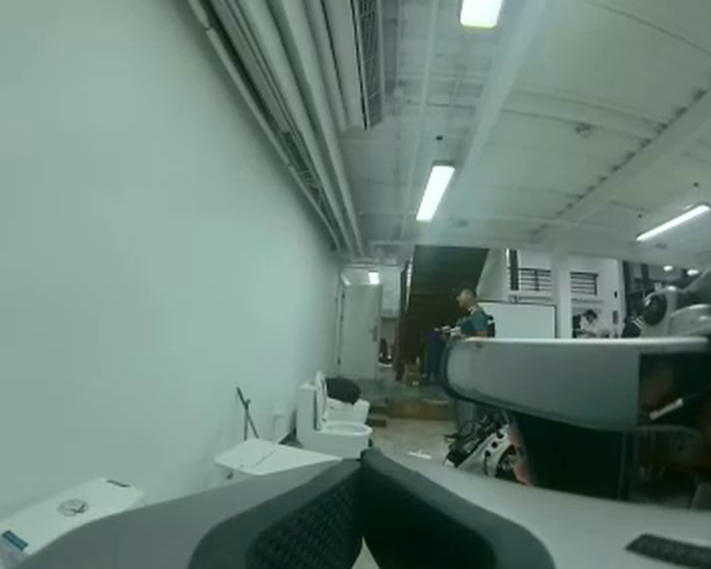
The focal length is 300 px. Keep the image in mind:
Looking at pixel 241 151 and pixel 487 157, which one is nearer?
pixel 241 151

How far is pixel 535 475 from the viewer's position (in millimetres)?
122

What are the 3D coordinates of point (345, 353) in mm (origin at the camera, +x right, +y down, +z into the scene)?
(-148, 1016, 4374)

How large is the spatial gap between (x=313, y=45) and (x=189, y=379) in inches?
71.15

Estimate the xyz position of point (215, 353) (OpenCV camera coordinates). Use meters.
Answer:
(-0.785, 0.378, 1.577)

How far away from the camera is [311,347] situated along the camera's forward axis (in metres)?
3.474

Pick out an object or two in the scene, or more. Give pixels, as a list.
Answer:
- tank [69,511]

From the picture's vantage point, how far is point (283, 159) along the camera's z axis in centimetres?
231.6

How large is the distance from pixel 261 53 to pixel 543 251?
4553mm

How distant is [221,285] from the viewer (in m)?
1.655

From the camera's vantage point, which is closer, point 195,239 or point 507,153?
point 195,239

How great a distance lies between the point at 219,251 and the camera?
5.328 feet

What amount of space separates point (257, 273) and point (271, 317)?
0.427 metres

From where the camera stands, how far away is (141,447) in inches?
37.86

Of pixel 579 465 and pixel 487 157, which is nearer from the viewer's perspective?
pixel 579 465

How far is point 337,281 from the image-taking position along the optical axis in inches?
180.80

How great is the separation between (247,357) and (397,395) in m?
2.879

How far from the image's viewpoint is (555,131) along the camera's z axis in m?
2.234
